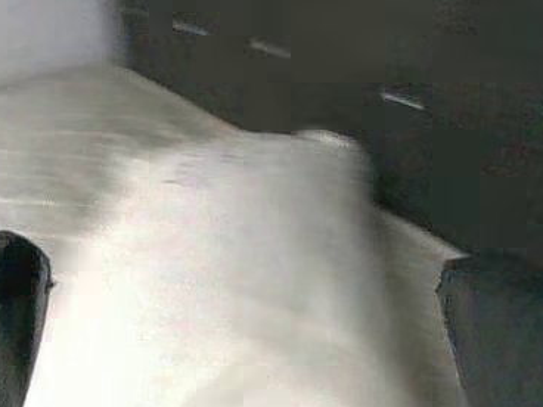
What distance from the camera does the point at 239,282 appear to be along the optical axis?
46.7 cm

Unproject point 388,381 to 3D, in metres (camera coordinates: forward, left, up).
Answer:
(0.414, -0.079, -0.121)

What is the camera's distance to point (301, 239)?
531mm

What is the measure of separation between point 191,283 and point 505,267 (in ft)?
1.260

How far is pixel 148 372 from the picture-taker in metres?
0.403

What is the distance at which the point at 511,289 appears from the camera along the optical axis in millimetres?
87

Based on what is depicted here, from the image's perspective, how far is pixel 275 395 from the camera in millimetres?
390

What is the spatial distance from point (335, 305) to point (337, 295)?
1.3 cm

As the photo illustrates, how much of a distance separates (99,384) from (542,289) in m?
0.372

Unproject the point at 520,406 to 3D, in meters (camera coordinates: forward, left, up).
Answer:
(0.084, -0.033, -0.028)

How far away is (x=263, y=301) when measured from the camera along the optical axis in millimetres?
453

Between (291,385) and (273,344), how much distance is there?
0.114 ft

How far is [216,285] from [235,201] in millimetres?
125

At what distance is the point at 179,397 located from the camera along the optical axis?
1.277 ft

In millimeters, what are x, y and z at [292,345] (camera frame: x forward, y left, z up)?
(421, -14, -100)

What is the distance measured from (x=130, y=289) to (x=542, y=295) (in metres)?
0.416

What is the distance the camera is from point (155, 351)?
41.5 cm

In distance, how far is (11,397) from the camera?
79 mm
